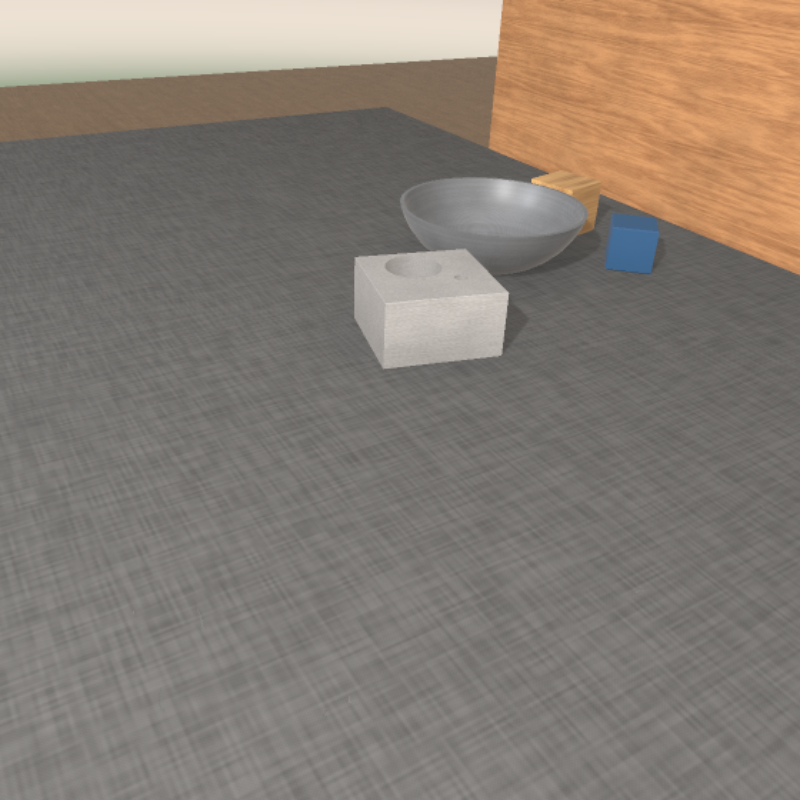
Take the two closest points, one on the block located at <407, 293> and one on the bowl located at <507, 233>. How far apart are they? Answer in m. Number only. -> 0.025
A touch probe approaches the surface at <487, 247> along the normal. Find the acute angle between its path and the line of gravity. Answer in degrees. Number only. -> 65
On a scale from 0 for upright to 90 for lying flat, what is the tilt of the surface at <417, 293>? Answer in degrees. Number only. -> 89
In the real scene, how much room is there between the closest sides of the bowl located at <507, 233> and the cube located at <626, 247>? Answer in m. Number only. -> 0.022
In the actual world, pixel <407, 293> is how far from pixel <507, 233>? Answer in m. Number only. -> 0.226
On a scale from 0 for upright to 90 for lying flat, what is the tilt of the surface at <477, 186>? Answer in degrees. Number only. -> 24
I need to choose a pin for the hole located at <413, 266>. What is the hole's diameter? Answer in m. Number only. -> 0.036
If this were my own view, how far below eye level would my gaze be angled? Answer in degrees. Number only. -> 31
